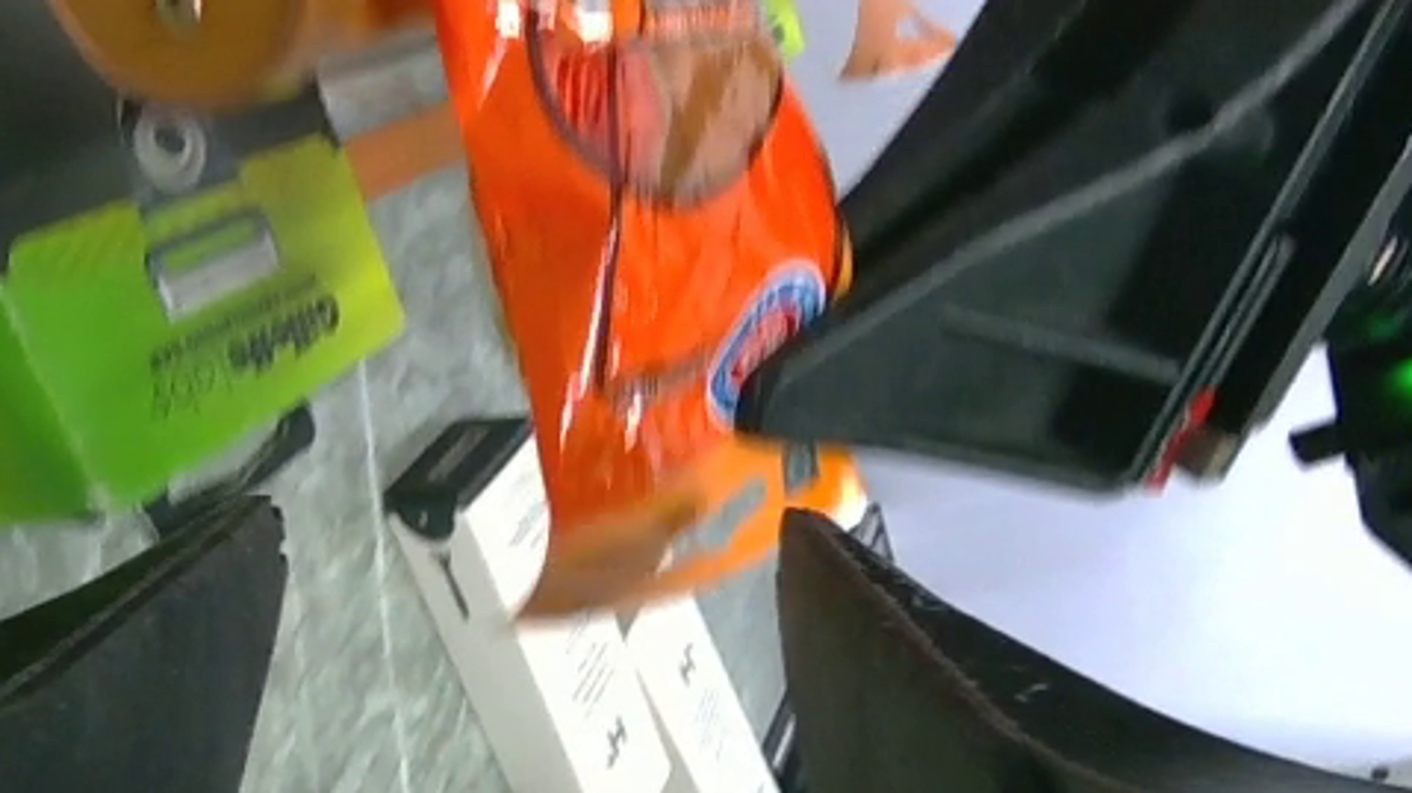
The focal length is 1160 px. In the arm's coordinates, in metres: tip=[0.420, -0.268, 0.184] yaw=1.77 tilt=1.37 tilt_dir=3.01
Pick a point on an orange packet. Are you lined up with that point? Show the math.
Orange packet: at (647, 163)
Where the gripper would land if it went straight down: (528, 527)
Offset right in the image: about -0.010 m, after correcting for the viewing angle (in raw pixels, the point is right of the landing spot)
Offset up in the image: about 0.042 m
Image right, in the arm's axes = (cos(yaw), sin(yaw)) = (cos(1.77), sin(1.77)) = (-0.198, 0.980)
Image up, in the arm's axes = (-sin(yaw), cos(yaw)) = (-0.980, -0.198)
Move = offset right * image right + offset up * image up = -0.010 * (-0.198, 0.980) + 0.042 * (-0.980, -0.198) = (-0.039, -0.018) m
Target = tip + move = (0.420, -0.268) + (-0.039, -0.018) = (0.381, -0.286) m
Distance to move = sqrt((-0.039)^2 + (-0.018)^2) = 0.043 m
Lined up (within 0.02 m)? 0.043 >= 0.02, so no
